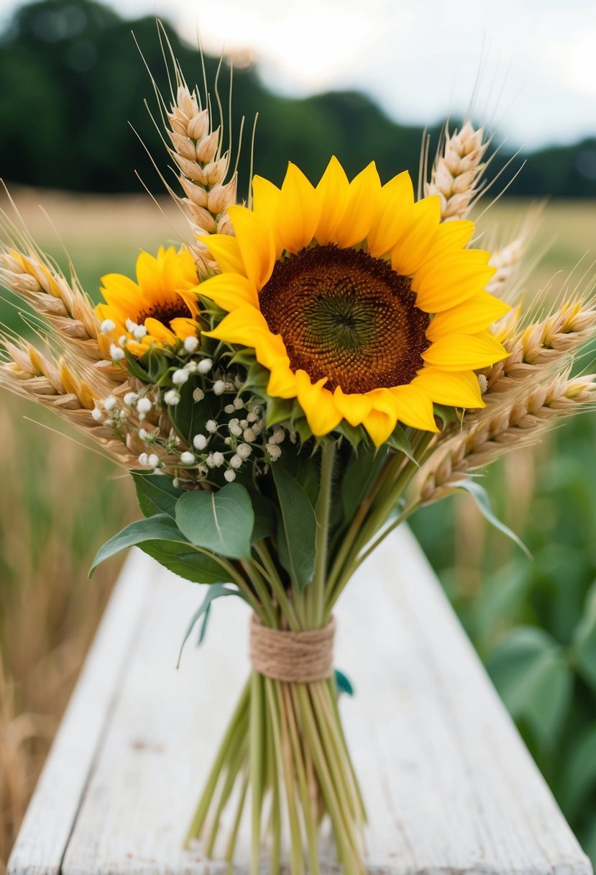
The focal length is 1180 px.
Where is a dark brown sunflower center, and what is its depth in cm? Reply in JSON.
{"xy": [346, 319], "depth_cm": 54.4}
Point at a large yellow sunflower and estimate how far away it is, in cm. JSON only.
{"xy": [356, 300], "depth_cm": 54.7}
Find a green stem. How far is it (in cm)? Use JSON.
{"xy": [321, 535], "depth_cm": 58.7}
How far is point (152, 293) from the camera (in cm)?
57.3
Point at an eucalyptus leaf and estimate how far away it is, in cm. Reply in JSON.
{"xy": [295, 527], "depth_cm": 55.1}
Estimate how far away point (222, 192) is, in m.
0.527
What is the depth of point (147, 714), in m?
0.826
